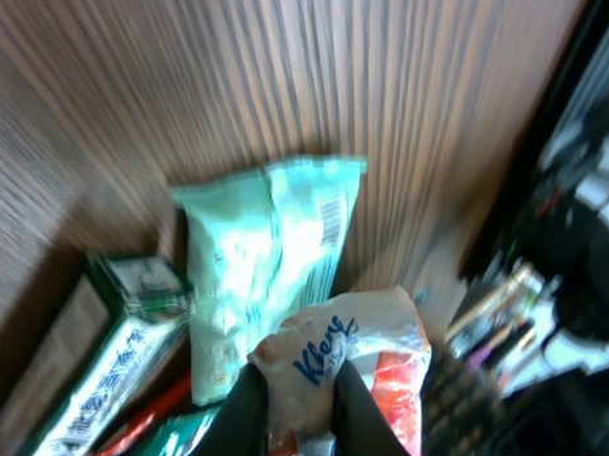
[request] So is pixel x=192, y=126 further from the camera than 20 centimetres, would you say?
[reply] Nope
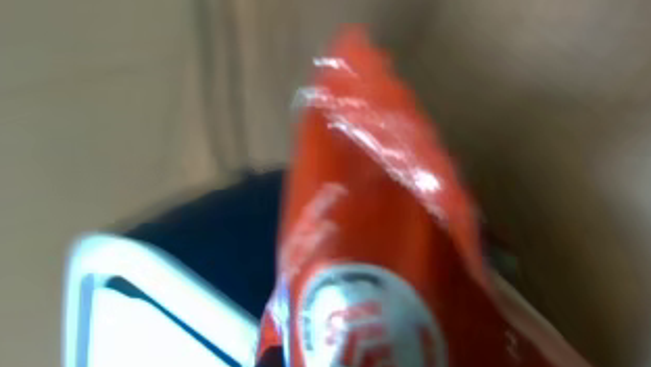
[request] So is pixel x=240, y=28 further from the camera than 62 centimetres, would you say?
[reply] Nope
